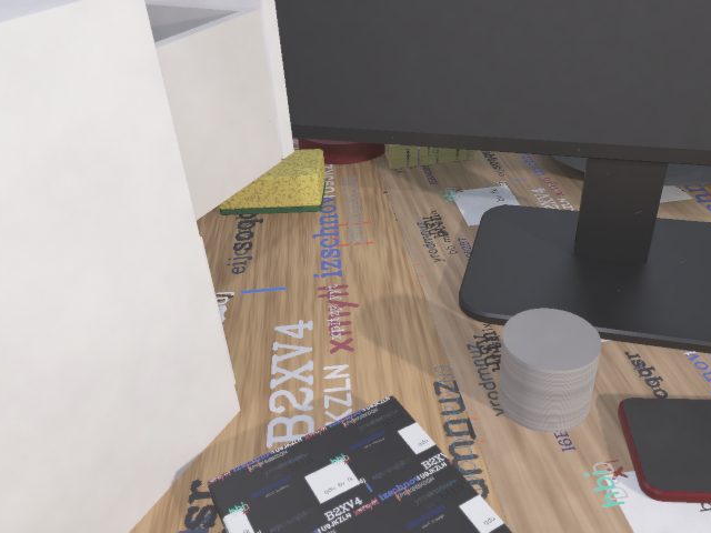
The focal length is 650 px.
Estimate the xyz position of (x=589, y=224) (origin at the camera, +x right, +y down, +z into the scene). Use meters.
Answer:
(0.183, -0.033, 0.502)

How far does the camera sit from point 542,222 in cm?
56.8

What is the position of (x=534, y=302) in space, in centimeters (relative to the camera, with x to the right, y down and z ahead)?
(13.2, 2.7, 47.5)

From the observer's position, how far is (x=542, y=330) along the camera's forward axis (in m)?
0.386

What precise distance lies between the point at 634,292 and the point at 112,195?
0.369 m

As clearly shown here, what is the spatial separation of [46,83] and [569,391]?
0.986 ft

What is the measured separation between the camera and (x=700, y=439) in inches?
14.29

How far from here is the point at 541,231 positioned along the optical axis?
0.556m

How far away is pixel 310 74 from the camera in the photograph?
494 mm

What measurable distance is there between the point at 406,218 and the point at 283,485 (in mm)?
321

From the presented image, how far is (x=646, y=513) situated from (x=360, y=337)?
0.216 meters

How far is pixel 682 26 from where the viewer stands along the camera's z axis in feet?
1.310

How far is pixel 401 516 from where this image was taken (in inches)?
12.85

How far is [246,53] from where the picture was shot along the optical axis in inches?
14.44

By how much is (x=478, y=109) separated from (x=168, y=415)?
29.5cm

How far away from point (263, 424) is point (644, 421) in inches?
9.03

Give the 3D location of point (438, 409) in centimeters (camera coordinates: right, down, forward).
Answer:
(5.2, 9.0, 40.8)

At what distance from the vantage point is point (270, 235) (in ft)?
1.972
